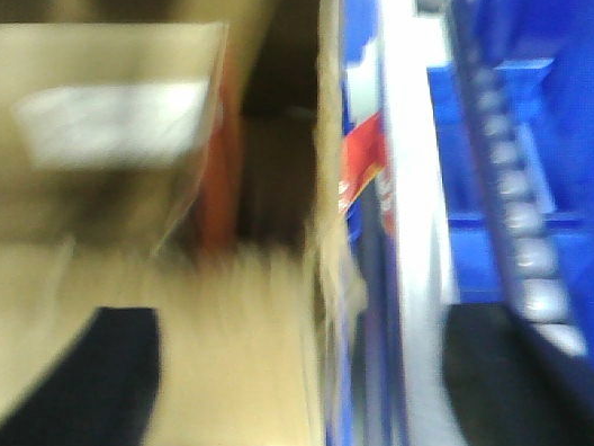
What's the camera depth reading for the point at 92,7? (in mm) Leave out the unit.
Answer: 390
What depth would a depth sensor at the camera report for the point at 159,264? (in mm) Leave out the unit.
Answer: 126
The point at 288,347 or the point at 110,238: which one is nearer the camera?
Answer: point at 288,347
